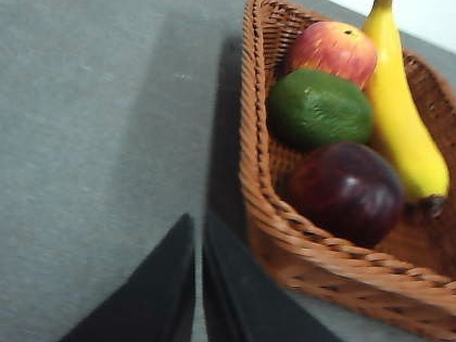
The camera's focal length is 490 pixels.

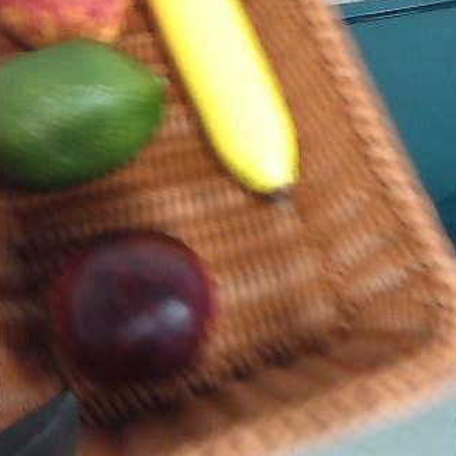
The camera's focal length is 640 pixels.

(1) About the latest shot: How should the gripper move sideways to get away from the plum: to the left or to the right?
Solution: right
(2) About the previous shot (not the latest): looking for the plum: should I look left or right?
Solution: right
